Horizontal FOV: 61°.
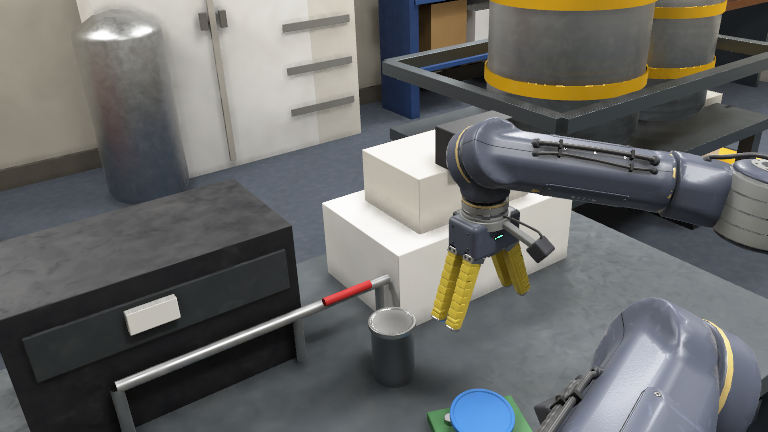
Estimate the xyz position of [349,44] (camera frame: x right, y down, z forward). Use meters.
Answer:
(-0.237, -1.177, 4.515)

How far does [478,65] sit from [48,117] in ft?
11.804

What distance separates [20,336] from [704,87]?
269.1cm

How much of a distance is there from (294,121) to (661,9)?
241.0 cm

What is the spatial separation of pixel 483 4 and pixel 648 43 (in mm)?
2678

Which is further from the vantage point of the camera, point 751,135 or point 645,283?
point 751,135

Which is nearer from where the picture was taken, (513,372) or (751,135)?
(513,372)

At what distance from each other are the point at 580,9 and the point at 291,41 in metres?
2.161

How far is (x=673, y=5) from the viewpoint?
2.998 m

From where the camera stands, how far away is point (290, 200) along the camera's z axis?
12.663ft

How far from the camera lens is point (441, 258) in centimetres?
130.0

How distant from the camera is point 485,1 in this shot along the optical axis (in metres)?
5.835

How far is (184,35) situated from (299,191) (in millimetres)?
1131

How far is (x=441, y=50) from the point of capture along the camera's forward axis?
3309 millimetres

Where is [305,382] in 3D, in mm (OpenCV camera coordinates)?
(-142, 302, 1195)

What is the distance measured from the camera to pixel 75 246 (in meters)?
1.100

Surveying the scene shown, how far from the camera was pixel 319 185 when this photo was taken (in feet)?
13.239

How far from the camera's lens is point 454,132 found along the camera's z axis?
1.234 meters

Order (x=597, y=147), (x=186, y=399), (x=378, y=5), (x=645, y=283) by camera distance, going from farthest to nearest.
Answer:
(x=378, y=5)
(x=645, y=283)
(x=186, y=399)
(x=597, y=147)

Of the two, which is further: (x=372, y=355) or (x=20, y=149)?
(x=20, y=149)

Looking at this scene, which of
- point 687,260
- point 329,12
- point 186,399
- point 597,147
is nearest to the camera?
point 597,147

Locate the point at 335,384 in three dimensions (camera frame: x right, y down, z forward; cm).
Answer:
(-8.7, 30.4, 118.7)

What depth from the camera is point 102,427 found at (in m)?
1.072
